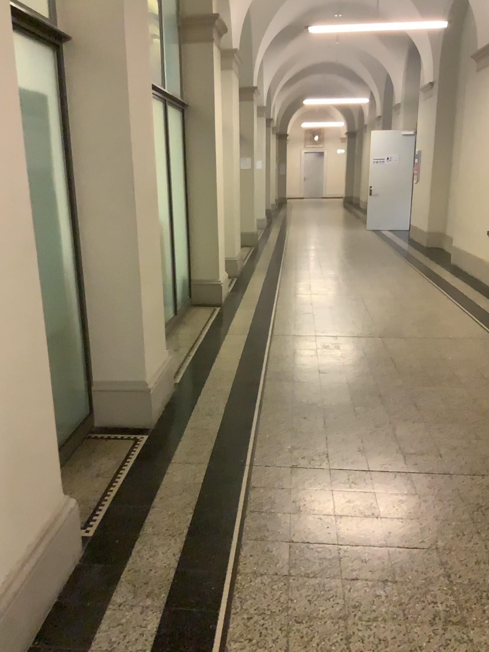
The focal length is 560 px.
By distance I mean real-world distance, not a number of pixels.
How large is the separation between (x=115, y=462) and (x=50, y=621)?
3.57 feet

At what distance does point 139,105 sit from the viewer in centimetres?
296

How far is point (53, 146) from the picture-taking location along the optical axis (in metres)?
2.80

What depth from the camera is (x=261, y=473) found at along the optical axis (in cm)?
286

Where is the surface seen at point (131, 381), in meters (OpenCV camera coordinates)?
(-0.68, 0.34, 3.36)

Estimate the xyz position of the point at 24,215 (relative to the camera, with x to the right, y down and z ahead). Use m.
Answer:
(-0.71, -0.36, 1.78)

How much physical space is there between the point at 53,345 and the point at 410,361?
287 cm

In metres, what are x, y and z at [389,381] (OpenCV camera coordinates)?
(1.06, 0.41, 4.06)

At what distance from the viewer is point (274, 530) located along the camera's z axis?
240cm

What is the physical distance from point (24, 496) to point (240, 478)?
1210mm

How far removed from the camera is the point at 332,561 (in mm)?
2213

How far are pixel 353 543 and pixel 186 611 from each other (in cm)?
75

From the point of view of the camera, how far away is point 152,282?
3.32 m

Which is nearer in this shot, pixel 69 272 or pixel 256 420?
pixel 69 272

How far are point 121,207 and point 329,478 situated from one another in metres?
1.83

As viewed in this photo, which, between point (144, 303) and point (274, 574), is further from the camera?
point (144, 303)

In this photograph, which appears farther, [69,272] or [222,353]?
[222,353]

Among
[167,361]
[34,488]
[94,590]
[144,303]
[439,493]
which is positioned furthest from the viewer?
[167,361]

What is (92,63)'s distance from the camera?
2.91 meters

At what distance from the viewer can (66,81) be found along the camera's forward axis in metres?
2.94

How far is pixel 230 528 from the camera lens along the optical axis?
95.2 inches

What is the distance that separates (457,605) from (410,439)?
1.27 metres

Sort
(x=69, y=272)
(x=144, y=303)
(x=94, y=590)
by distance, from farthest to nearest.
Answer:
(x=144, y=303)
(x=69, y=272)
(x=94, y=590)
